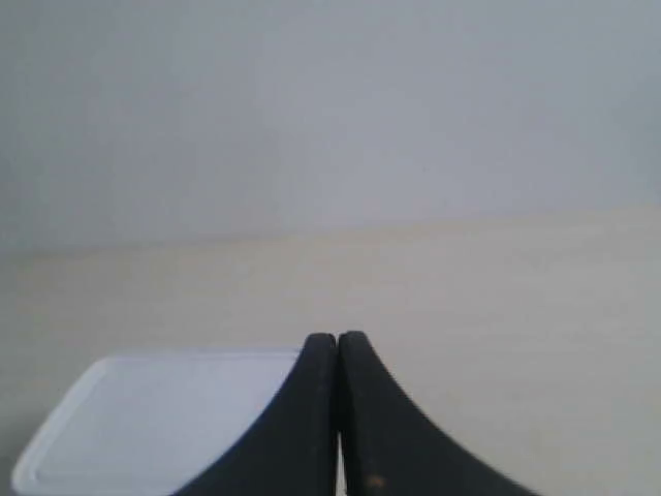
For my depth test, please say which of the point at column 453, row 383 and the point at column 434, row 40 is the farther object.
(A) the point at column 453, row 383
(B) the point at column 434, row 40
(B) the point at column 434, row 40
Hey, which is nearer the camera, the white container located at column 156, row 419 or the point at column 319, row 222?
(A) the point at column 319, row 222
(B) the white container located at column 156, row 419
(B) the white container located at column 156, row 419
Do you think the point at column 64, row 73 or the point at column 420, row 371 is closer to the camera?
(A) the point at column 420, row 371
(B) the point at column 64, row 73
(A) the point at column 420, row 371
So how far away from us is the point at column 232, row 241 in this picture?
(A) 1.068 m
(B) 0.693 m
(B) 0.693 m
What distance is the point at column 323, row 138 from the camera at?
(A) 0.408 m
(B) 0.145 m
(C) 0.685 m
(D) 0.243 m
(C) 0.685 m
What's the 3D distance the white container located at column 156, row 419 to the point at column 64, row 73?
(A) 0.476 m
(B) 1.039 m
(A) 0.476 m
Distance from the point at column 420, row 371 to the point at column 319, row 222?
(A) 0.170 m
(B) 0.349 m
(B) 0.349 m
